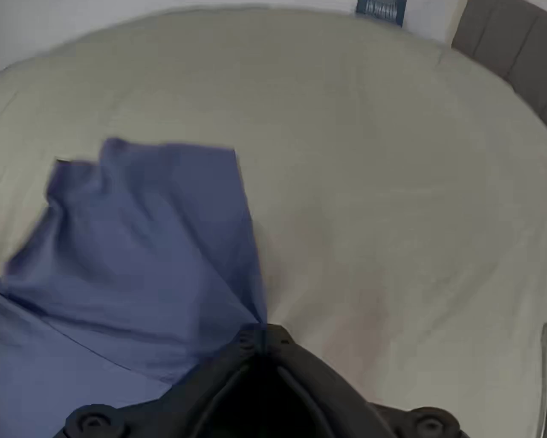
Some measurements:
1. depth of the spot at (103, 230)
(Unit: cm)
16.9 cm.
2. depth of the spot at (73, 348)
(Unit: cm)
13.4 cm.
3. depth of the spot at (386, 115)
(Unit: cm)
23.7 cm.
4. depth of the spot at (295, 387)
(Unit: cm)
6.3 cm.
5. depth of the spot at (151, 102)
(Unit: cm)
23.1 cm.
6. depth of the spot at (410, 213)
(Unit: cm)
16.5 cm.
